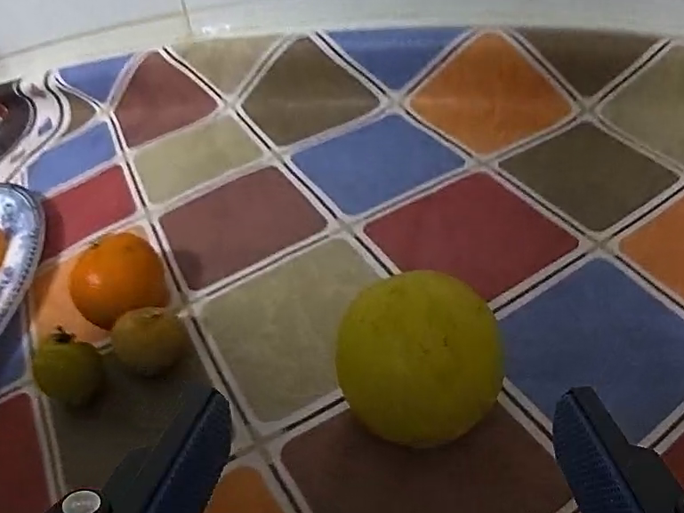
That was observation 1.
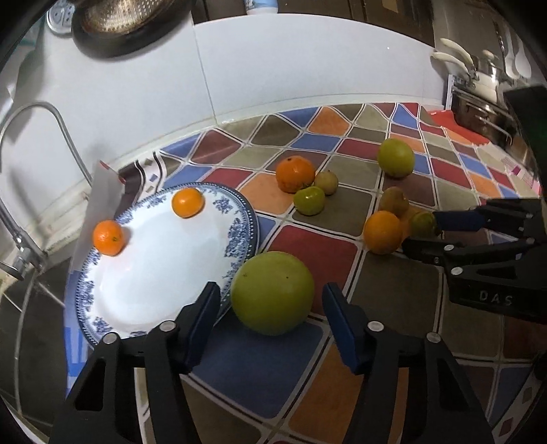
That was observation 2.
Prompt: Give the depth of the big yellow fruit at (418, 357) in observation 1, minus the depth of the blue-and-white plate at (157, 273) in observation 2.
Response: -3.1 centimeters

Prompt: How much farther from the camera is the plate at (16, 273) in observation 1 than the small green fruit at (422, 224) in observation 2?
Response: 8.8 centimeters

